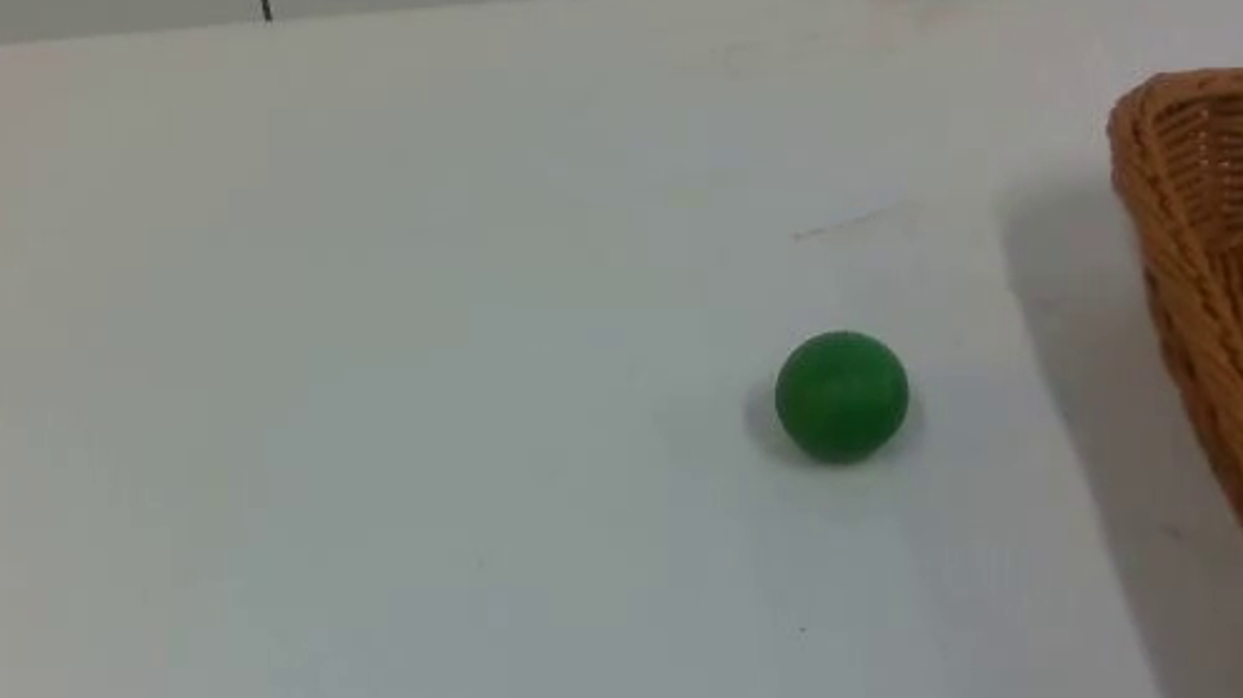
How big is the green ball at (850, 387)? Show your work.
Real span: about 4.4 cm
Edges: (794, 444), (889, 348)
Apparent span = sqrt((889 - 794)^2 + (444 - 348)^2) = 135 px
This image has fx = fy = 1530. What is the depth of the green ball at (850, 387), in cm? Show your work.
Distance from the camera = focal length * real span / apparent span = 1530 * 4.4 / 135 = 49.9 cm
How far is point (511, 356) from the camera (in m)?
0.58
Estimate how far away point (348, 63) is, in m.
0.71
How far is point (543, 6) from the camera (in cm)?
73.3
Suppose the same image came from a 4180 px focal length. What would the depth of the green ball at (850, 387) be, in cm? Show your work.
Distance from the camera = focal length * real span / apparent span = 4180 * 4.4 / 135 = 136.2 cm
